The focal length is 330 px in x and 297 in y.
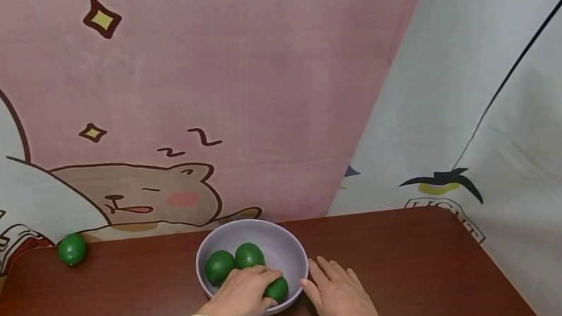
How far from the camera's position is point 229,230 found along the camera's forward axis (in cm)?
65.5

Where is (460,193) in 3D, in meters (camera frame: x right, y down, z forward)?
(0.365, 0.085, 0.792)

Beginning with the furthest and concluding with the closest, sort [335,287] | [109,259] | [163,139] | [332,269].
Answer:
[109,259] → [332,269] → [335,287] → [163,139]

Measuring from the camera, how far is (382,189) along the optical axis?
0.760 meters

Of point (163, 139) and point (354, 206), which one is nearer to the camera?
point (163, 139)

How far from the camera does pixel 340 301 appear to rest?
0.524m

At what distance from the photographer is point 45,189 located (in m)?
0.534

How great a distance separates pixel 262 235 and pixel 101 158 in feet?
1.159

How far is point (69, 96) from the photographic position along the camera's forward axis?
0.397 m

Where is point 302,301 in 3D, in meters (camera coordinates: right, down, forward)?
(0.040, 0.297, 0.627)

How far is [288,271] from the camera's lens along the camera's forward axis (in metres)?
0.656

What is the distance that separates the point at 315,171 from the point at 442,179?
28.4cm

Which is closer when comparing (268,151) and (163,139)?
(163,139)

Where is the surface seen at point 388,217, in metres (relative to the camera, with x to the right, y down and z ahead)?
(0.237, 0.153, 0.819)

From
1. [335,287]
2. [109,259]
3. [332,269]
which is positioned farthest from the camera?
[109,259]

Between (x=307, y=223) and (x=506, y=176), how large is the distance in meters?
0.364

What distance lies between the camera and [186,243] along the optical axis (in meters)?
0.729

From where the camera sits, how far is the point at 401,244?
0.764 m

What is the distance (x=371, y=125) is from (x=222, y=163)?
25.0 centimetres

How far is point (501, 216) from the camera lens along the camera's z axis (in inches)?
28.27

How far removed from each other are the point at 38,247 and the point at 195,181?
1.496ft

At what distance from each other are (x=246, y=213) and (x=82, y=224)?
36.2 cm

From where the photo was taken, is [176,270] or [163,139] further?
[176,270]
